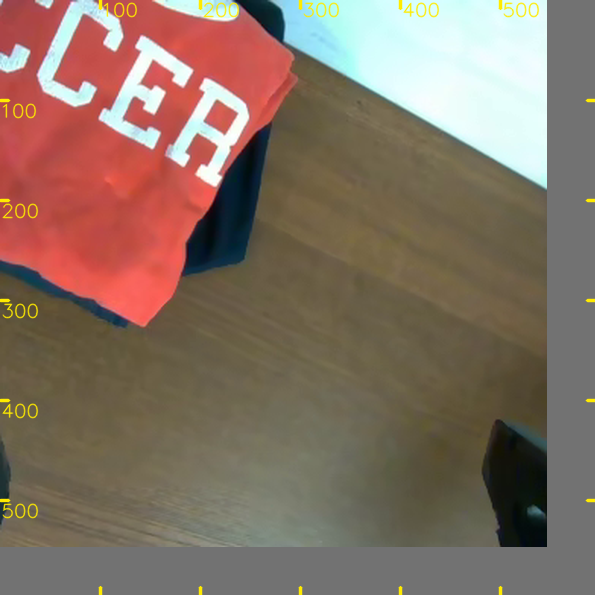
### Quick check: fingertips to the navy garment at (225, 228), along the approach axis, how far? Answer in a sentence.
The forward offset of the navy garment at (225, 228) from the gripper's fingertips along the approach axis is 28.0 cm.

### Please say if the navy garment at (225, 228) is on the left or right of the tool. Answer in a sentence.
With respect to the fingers, the navy garment at (225, 228) is located on the left.

